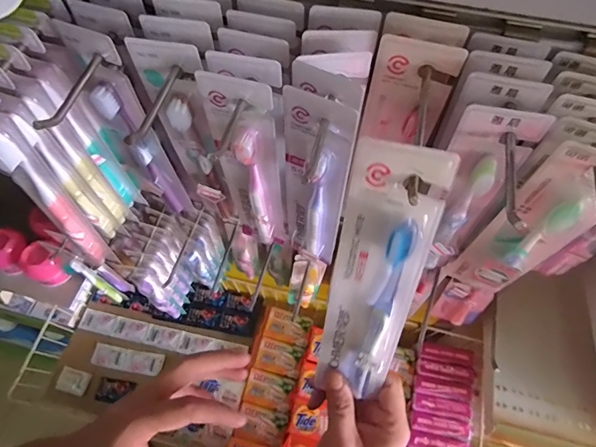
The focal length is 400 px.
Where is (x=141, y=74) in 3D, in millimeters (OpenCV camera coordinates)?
(-115, -110, 294)

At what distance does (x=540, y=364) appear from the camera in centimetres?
65.6

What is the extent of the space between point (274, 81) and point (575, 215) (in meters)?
0.219

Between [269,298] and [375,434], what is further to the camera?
[269,298]

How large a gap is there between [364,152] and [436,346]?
2.376ft

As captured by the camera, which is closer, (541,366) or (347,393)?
(347,393)

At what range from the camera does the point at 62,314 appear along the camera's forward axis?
3.172 ft

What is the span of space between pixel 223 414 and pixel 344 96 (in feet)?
0.814

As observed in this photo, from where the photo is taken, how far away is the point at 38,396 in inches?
35.09

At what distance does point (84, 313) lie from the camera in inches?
37.69

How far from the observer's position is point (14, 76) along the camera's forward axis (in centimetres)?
28.9

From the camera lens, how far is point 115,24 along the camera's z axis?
28.5 cm

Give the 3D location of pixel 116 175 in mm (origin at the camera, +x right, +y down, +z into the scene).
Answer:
(-195, -52, 429)

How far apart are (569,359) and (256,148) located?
634 mm

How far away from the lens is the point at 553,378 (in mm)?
641

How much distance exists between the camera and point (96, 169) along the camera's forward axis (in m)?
0.396

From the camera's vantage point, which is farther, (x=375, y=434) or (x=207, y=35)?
(x=375, y=434)

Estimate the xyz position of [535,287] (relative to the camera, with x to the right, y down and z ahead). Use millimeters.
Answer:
(403, 108, 677)

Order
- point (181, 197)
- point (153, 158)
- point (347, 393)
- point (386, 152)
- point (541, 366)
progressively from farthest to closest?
point (541, 366), point (181, 197), point (153, 158), point (347, 393), point (386, 152)

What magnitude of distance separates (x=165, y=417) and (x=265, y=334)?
617 millimetres

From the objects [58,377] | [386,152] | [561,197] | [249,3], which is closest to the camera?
[386,152]

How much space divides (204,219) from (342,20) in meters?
0.374

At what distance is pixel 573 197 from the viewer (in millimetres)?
264
